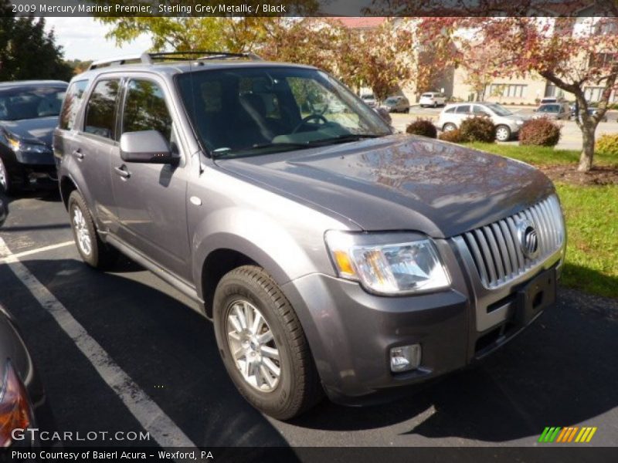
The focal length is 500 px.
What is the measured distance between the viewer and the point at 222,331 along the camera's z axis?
9.68 feet

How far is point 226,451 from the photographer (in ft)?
8.59

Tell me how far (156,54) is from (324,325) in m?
3.34

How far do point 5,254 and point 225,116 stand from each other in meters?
3.79

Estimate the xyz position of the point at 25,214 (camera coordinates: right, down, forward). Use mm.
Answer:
(-4047, -248, 7199)

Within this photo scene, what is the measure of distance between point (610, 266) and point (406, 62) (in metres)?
8.68

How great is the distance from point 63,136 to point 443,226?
403cm

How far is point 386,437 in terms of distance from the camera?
2691mm

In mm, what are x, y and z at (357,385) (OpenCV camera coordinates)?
(219, 699, 2283)

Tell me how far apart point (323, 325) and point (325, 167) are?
3.19 ft

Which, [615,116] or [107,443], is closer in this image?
[107,443]

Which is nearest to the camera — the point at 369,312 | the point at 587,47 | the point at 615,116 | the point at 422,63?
the point at 369,312

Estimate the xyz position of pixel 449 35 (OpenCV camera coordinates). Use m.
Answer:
(2.24, -3.11, 8.00)

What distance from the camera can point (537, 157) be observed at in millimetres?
10398

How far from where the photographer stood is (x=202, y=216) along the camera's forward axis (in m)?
2.91

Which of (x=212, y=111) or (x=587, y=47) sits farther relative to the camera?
(x=587, y=47)

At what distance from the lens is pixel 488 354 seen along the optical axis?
2449 millimetres

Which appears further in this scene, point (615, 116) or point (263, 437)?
point (615, 116)

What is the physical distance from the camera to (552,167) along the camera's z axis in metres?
9.01

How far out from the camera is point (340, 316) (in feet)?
7.28

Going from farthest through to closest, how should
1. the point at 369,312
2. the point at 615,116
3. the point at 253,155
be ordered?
the point at 615,116 > the point at 253,155 > the point at 369,312

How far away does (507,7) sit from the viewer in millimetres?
7305

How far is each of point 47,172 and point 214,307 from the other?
590 centimetres
